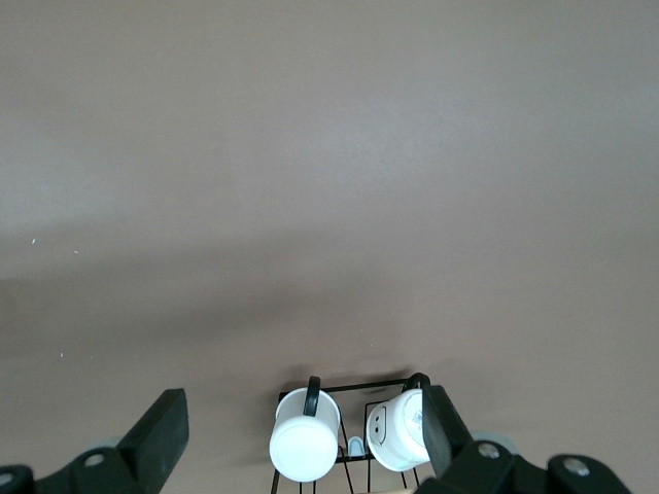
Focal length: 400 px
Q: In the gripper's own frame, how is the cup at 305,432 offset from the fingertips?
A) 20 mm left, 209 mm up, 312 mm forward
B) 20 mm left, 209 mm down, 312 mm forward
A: B
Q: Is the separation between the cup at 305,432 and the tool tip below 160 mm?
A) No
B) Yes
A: A
